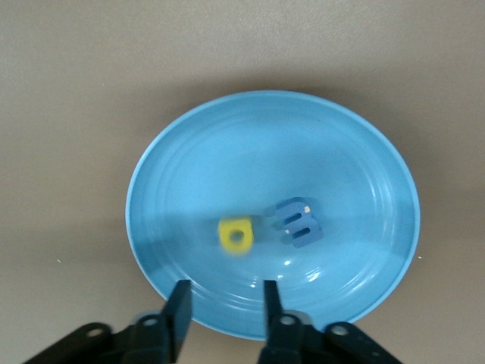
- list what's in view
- A blue plate, a small yellow piece with a round hole, a small blue piece with slots, and black gripper fingers over a beige surface.
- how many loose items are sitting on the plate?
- There are two.
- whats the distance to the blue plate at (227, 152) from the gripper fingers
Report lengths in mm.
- ~91 millimeters.
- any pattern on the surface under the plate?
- No, it looks plain beige apart from a few tiny light specks.
